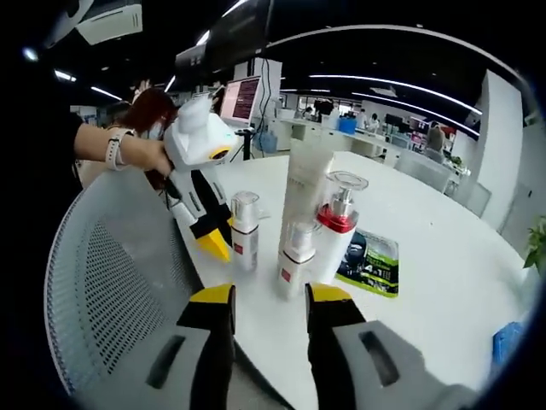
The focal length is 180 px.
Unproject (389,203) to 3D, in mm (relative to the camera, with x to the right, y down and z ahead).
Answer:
(379, -2, 489)

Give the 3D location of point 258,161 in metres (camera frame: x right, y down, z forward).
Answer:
(-0.053, -0.183, 0.746)

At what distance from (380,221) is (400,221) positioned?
0.078 metres

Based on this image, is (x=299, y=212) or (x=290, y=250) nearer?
(x=290, y=250)

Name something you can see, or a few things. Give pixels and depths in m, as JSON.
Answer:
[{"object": "green sachet", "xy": [367, 261], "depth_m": 0.276}, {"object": "tube", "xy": [305, 189], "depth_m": 0.186}, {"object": "red-collared bottle", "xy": [336, 231], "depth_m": 0.162}]

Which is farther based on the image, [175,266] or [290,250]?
[175,266]

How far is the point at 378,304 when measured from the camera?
20.0cm

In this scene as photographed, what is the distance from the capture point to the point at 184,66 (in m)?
1.179

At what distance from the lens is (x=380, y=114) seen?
170.87 inches

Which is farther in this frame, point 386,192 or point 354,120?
point 354,120

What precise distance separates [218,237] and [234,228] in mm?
25

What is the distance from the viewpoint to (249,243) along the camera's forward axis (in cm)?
21.9

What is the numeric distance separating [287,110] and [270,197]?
3753 mm

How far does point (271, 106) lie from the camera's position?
3783 millimetres

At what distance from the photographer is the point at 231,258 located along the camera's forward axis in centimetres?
27.5

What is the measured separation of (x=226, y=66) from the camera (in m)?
0.610

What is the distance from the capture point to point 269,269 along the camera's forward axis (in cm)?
26.2

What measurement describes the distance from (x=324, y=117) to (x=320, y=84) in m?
3.114
